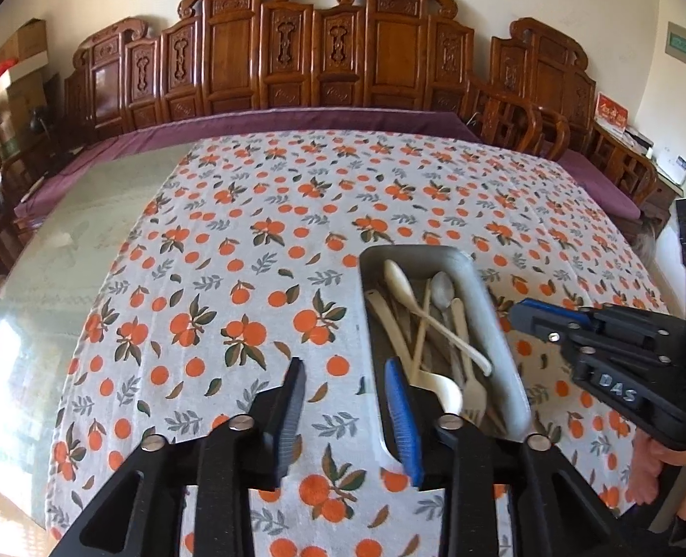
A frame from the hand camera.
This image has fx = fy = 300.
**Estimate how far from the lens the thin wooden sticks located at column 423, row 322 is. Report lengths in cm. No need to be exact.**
28

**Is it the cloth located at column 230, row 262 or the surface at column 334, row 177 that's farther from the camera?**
surface at column 334, row 177

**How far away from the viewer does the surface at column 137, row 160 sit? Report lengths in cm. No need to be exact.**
58

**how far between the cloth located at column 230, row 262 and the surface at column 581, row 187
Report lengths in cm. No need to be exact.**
85

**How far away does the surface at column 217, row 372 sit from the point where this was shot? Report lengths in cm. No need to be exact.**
26

